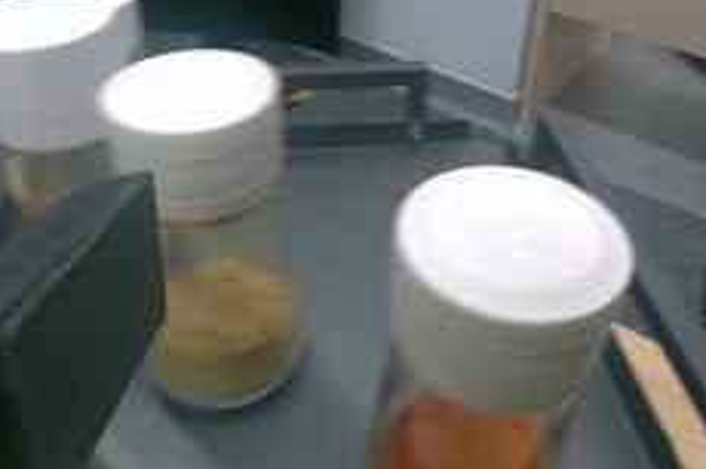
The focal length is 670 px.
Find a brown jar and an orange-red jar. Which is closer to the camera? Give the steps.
Brown jar: at (47, 93), depth: about 26.2 cm
Orange-red jar: at (486, 357), depth: about 14.3 cm
Compare the depths: 14.3 < 26.2
Answer: orange-red jar
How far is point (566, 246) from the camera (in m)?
0.153
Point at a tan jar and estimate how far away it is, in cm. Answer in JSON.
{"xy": [204, 231], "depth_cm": 21.8}
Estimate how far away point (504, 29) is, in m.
1.733
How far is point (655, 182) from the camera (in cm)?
168.4
